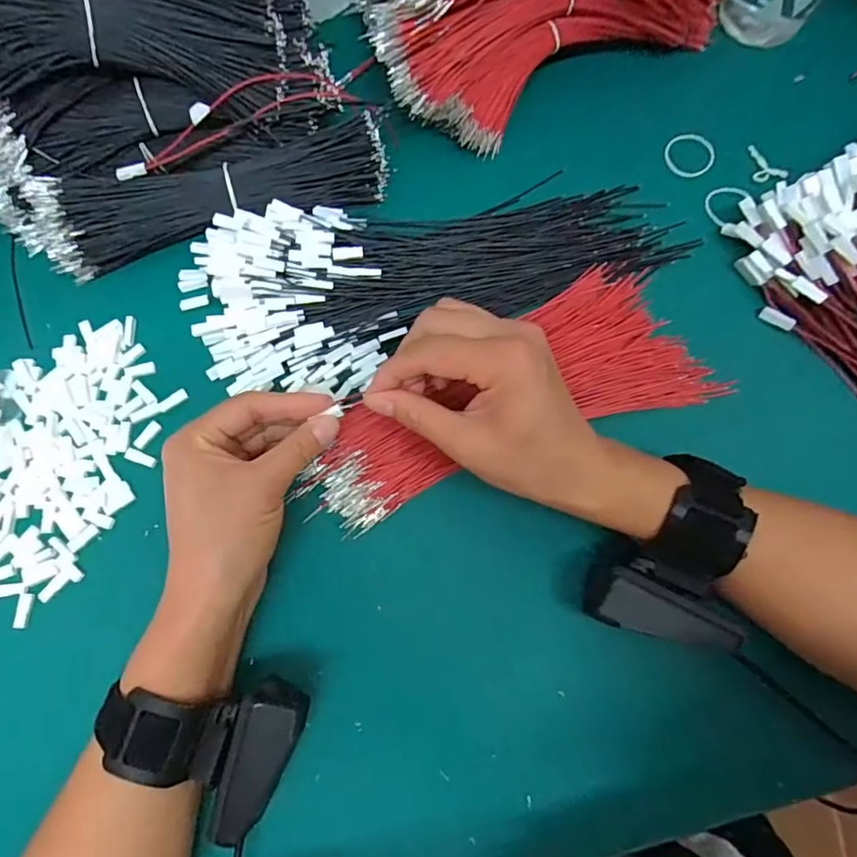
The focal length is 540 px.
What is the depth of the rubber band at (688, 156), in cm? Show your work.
Opposite edges: (662, 156), (716, 156)
Real span ≈ 3.8 cm
Span in pixels = 716 - 662 = 54 px
Distance = focal length × real span / span in pixels = 540 × 3.8 / 54 = 38.0 cm
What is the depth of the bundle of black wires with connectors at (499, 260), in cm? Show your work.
Opposite edges: (176, 276), (684, 256)
Real span ≈ 33.2 cm
Span in pixels = √((684 - 176)² + (276 - 256)²) = 508 px
Distance = focal length × real span / span in pixels = 540 × 33.2 / 508 = 35.3 cm
